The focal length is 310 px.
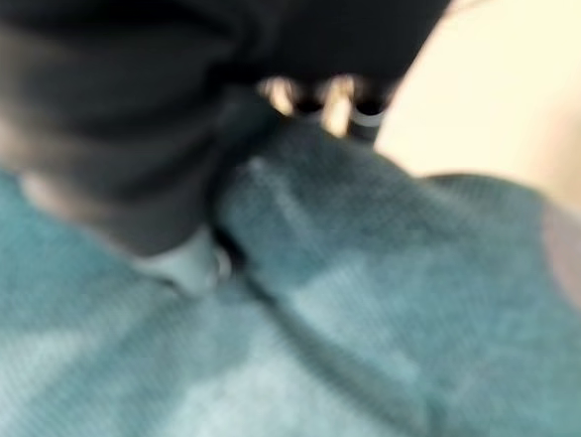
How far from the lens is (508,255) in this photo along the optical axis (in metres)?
0.094

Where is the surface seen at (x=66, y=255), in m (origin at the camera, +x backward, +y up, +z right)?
(-0.095, -0.011, -0.068)

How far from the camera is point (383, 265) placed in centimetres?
9.0

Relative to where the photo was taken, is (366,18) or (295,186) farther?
(295,186)

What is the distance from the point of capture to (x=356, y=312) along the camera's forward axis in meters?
0.090

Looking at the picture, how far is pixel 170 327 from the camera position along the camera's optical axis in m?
0.096

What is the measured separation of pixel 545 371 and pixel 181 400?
0.108 m

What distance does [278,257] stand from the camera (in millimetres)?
95

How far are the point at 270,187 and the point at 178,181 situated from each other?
33 millimetres

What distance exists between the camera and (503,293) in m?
0.092

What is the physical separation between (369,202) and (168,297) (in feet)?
0.228

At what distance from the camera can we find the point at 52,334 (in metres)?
0.088

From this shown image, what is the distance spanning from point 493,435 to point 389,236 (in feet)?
0.226

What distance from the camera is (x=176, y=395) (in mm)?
91

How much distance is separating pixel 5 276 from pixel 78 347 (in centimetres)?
3.0

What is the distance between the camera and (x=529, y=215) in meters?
0.099

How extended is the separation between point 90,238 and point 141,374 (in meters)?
0.044

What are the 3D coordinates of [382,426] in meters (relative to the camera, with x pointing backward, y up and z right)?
(-0.088, -0.059, 0.026)

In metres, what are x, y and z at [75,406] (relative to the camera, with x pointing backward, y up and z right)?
(-0.084, -0.052, -0.059)

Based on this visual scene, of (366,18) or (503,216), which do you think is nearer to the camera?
(366,18)

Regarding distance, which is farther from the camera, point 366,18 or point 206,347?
point 206,347
